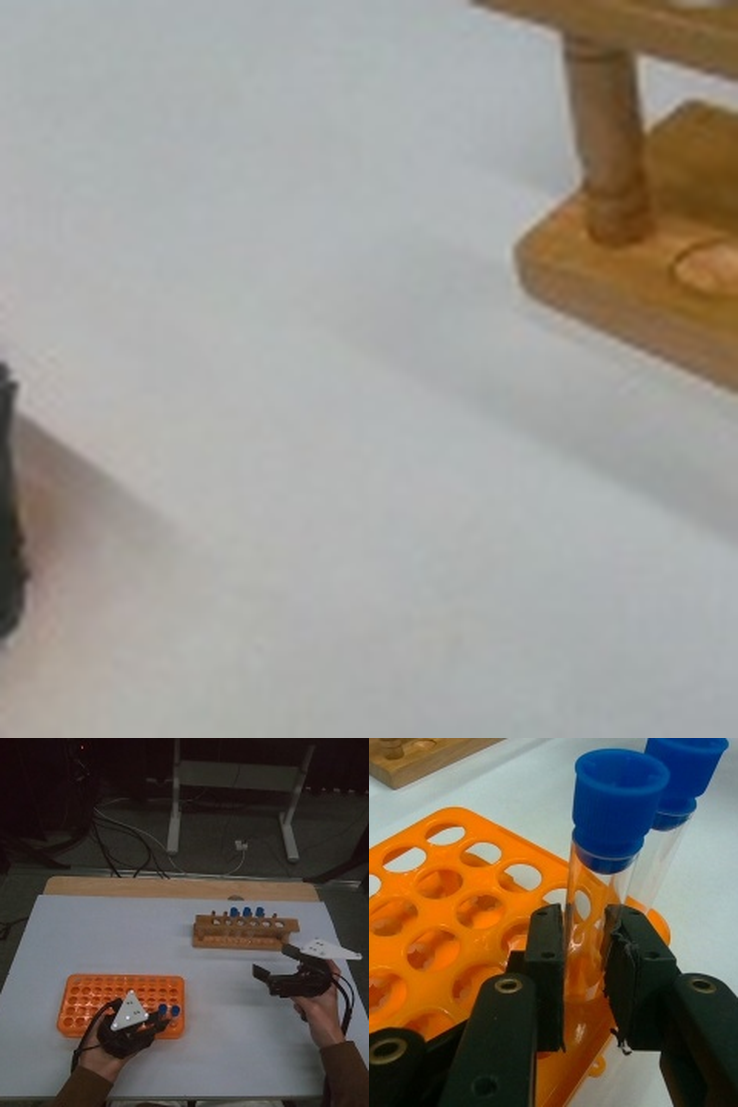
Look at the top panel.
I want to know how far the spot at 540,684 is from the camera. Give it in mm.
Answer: About 237 millimeters.
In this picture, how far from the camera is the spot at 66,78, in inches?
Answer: About 17.2 inches.
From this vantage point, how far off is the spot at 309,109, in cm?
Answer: About 39.2 centimeters.
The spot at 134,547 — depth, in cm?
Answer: About 28.3 centimeters.
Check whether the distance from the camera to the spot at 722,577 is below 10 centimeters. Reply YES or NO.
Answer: NO.
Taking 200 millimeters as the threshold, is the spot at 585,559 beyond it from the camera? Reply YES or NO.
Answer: YES.
